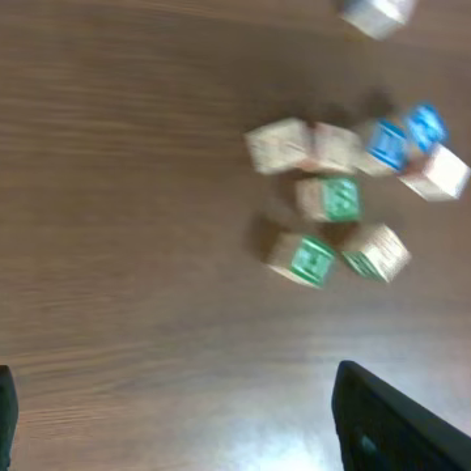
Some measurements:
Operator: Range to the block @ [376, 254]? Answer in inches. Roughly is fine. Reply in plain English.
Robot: 13in or so.
